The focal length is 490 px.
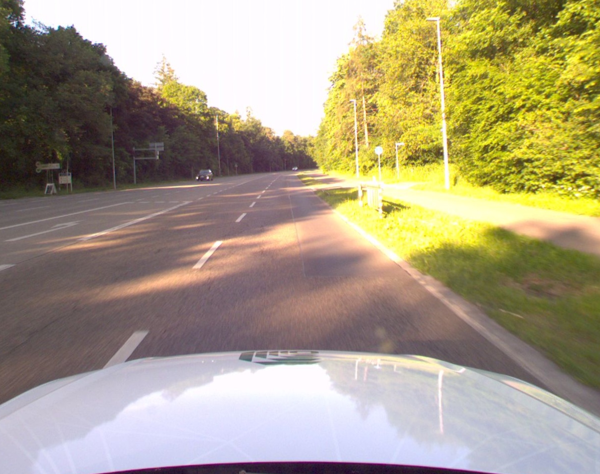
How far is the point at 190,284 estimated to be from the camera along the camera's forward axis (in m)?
6.81

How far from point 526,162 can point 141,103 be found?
61.2 metres

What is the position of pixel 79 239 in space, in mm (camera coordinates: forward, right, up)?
(11103, -5135, -39)

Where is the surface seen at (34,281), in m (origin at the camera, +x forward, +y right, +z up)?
(7.05, -3.89, -0.62)

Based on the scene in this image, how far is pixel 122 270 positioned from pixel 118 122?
160ft

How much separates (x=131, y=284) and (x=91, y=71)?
3847 centimetres

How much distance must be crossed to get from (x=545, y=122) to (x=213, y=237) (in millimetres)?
12816

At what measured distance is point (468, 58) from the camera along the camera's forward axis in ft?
72.4

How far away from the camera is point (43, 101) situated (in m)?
35.0

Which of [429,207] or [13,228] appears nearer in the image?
[13,228]

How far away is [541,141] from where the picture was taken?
16.0 m

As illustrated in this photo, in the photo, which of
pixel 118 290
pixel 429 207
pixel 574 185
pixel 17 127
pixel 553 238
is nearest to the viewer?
pixel 118 290

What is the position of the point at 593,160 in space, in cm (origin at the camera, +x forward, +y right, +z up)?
(1392, 817, 217)

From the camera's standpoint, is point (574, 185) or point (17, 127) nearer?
point (574, 185)

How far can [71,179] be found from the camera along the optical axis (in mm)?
42448

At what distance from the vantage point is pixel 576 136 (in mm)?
14865

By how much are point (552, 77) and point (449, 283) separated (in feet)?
45.1

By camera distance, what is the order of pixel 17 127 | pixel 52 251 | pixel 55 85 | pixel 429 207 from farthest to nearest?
pixel 55 85
pixel 17 127
pixel 429 207
pixel 52 251

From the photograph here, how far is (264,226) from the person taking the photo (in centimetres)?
1343

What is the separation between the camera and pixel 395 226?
1256 cm

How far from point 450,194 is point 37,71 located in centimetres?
3586

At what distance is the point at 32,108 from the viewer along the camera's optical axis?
35.8 m

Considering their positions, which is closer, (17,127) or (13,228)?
(13,228)
